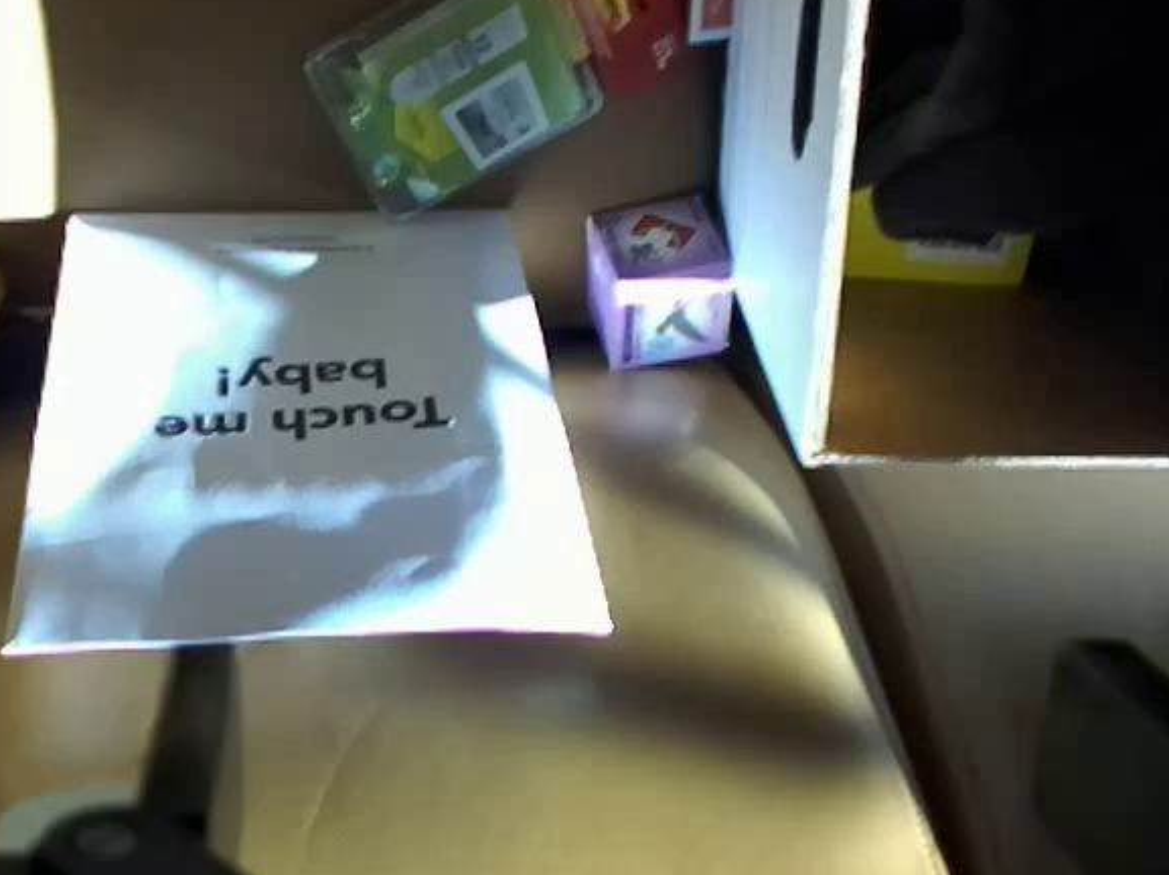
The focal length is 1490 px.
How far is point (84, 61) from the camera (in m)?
0.737
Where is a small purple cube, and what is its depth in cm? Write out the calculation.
Location: (657, 242)
Opposite edges: (647, 203), (673, 359)
Apparent span = √((673 − 647)² + (359 − 203)²) = 158 px
Actual span ≈ 8.5 cm
Depth = focal length × actual span / apparent span = 1490 × 8.5 / 158 = 80.2 cm
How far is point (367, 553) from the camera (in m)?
0.593
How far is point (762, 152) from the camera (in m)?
0.679
